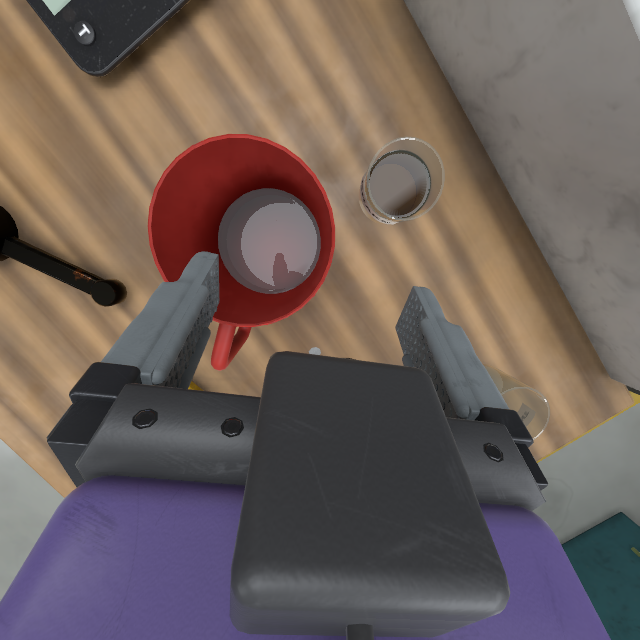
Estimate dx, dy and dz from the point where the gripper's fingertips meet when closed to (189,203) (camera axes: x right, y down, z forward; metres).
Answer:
(-0.089, -0.068, 0.059)

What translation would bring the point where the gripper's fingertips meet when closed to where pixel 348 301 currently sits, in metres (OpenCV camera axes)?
(0.034, -0.007, 0.185)

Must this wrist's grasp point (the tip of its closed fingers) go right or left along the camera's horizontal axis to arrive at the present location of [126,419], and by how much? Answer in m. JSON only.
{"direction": "left", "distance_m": 0.037}

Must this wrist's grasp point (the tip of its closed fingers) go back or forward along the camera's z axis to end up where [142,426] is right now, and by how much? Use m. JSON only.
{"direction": "back", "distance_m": 0.095}

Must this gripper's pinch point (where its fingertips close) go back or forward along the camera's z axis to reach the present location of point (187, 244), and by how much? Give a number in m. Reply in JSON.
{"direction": "forward", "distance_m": 0.070}

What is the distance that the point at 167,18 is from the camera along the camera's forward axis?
10.68 inches

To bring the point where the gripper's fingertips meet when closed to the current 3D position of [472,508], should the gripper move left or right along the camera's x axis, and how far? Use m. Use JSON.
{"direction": "right", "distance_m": 0.022}

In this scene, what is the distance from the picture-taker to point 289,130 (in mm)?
306

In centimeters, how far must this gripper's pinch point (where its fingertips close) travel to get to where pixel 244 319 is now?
6.7

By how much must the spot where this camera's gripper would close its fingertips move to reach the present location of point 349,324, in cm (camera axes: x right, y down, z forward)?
(3.6, 1.9, 19.1)

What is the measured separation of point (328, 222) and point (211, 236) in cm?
13.1

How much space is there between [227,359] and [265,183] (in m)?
0.154

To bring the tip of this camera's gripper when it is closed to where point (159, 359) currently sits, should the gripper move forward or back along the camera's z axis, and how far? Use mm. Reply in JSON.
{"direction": "back", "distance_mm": 68}

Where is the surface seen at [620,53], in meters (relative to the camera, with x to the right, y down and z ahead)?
(0.165, -0.146, 0.169)

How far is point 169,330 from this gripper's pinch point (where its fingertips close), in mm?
76

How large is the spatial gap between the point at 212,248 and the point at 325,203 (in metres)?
0.138

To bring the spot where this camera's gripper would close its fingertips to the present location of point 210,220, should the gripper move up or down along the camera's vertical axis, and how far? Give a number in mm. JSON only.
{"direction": "up", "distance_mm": 72}

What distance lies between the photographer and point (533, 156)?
26.3cm

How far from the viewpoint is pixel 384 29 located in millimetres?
289

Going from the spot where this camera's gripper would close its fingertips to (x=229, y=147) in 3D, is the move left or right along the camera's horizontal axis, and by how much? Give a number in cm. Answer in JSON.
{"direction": "left", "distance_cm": 5.1}
